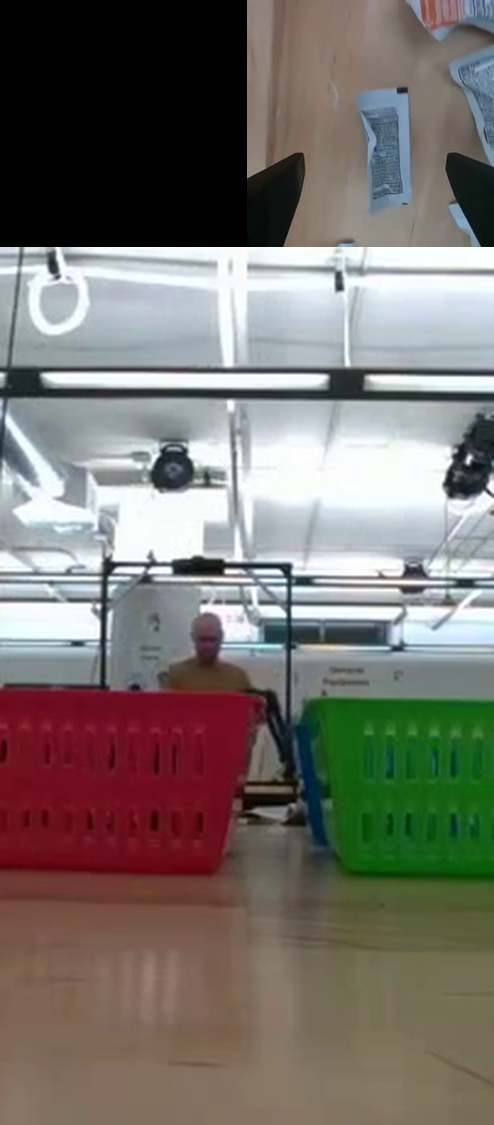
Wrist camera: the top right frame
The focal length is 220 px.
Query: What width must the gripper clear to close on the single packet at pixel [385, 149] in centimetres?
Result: 2.3 cm
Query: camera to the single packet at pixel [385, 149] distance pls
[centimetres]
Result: 12.0 cm
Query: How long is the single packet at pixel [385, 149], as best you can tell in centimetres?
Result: 6.6 cm
